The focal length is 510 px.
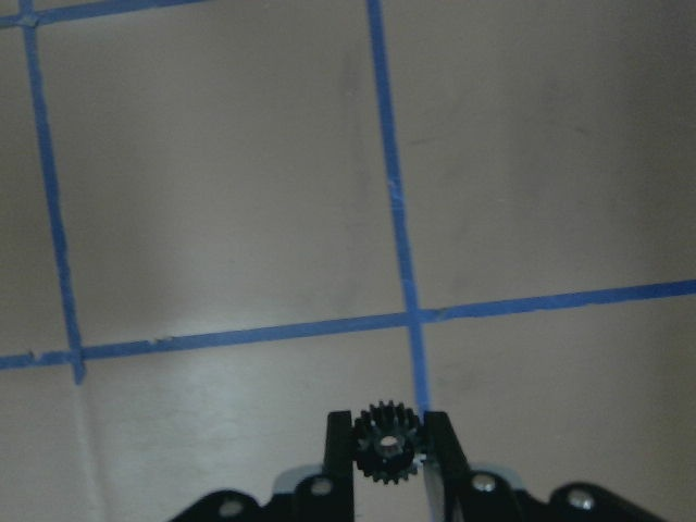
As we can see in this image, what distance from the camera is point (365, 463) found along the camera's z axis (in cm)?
12.7

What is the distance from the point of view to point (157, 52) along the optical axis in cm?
33.5

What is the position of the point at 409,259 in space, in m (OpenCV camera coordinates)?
(0.039, -0.001, 0.336)

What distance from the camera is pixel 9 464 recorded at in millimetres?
358

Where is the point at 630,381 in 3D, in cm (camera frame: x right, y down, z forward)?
(18.5, 8.0, 33.4)

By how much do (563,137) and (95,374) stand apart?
0.353 m

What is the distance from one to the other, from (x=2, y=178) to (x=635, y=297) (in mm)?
433

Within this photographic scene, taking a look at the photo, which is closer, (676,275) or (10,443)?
(676,275)

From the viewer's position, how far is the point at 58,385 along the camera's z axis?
0.352 metres

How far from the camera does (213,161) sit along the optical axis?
1.107 feet

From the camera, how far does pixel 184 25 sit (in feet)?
1.092

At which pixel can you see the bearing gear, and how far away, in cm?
[383, 449], 13.4 cm

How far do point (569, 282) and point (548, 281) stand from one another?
1.3 centimetres

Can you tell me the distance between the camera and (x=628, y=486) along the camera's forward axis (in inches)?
13.32

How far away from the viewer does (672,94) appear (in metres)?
0.322

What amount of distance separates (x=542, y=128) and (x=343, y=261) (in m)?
0.155
